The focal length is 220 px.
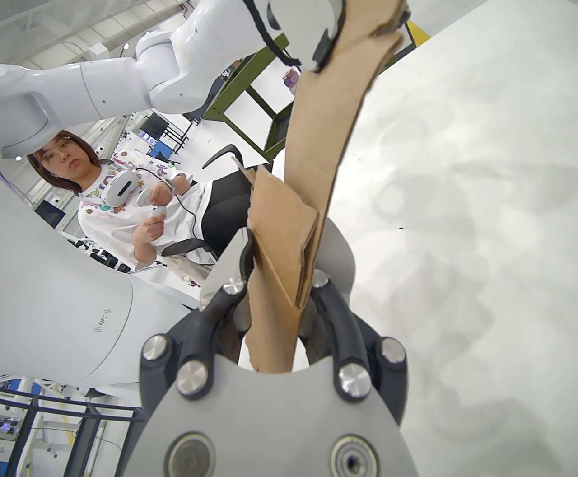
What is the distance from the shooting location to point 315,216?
8.0cm

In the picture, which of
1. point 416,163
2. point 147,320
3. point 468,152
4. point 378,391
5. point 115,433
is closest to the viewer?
point 378,391

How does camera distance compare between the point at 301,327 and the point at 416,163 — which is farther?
the point at 416,163

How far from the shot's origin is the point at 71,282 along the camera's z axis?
12.20 inches

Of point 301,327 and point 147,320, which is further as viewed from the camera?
point 147,320

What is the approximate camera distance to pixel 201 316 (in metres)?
0.071

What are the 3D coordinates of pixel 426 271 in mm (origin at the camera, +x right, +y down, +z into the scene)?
(150, 50, 223)

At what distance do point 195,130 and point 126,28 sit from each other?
7.832ft

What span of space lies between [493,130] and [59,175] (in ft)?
3.656

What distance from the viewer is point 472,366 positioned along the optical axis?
0.533ft

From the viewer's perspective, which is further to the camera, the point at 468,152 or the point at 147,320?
the point at 147,320

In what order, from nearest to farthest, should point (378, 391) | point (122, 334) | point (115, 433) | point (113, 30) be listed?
point (378, 391) → point (122, 334) → point (115, 433) → point (113, 30)

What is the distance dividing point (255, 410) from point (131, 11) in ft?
21.632

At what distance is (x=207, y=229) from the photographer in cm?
78.3

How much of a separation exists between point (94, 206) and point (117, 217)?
95 mm

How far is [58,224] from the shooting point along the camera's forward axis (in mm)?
3346

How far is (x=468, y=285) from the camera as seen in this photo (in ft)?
0.627

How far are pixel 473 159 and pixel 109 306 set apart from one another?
573mm

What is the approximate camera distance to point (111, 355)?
335 millimetres

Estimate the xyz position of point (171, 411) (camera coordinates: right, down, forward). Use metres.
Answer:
(-0.028, 0.046, 0.049)

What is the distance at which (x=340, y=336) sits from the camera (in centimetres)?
6.5

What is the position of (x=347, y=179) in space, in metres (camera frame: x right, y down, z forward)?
(0.106, -0.080, 0.373)

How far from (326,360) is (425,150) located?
0.319 meters
